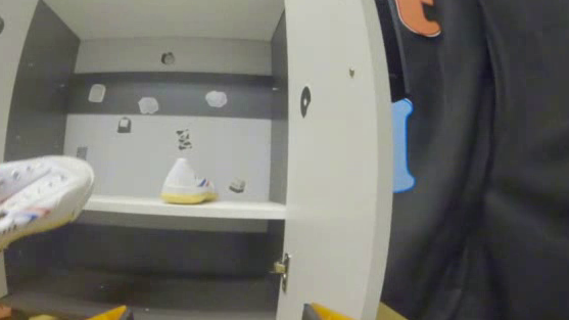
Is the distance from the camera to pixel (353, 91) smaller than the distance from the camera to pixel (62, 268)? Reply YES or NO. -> YES
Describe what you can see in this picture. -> A white cabinet stands with its door open, and a white shoe with a yellowish sole sits on its shelf. A similar shoe comes into view at the left edge, and gripper fingertips show at the bottom. Dark material hangs on the right, with an orange shape and a blue shape beside the door.
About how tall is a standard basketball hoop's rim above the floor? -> It is about 3.05 metres, or 10 feet, above the floor.
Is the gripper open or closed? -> Open, fingers wide apart
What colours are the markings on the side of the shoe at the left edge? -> Red and blue
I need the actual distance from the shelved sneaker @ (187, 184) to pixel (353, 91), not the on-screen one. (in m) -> 0.316 metres
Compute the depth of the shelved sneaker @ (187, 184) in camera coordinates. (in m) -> 0.486 metres
